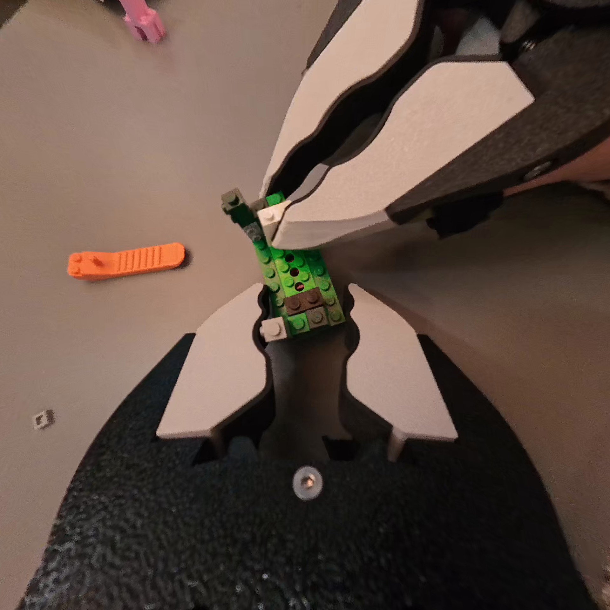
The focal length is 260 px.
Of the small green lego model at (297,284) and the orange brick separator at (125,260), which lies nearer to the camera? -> the small green lego model
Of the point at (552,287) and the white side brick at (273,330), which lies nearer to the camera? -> the white side brick at (273,330)
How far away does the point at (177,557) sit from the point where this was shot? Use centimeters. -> 4.1 centimeters
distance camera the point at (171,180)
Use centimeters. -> 18.2 centimeters
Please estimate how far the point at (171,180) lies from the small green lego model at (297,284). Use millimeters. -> 133 millimeters
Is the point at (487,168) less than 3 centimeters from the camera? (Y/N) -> N
